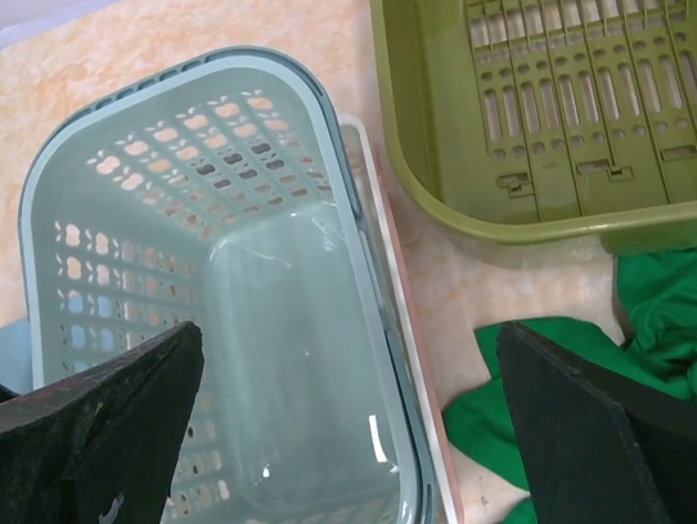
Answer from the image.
Between point (324,0) and point (39,467), what's closest to the camera?
Point (39,467).
Could you figure out which of point (626,292) and point (356,233) is farther away?
Point (626,292).
I'd like the distance from the camera to point (219,331). Use cm. A rough figure will do.
43 centimeters.
How much distance separates the camera from point (401,462), in cm? A rough figure will do.
21 centimeters.
Please report the distance between the lens and point (127,501). Use cm. A rough figure will do.
10 centimeters.
Checking: how far is point (39,467) from point (324,0), in cm? A rough figure will do.
56 centimeters.
